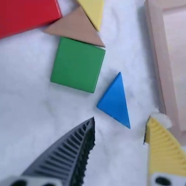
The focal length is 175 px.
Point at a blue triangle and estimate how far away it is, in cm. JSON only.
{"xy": [114, 102], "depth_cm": 14.0}
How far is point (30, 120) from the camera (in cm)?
15.0
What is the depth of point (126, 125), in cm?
14.5
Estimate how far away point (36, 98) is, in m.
0.147
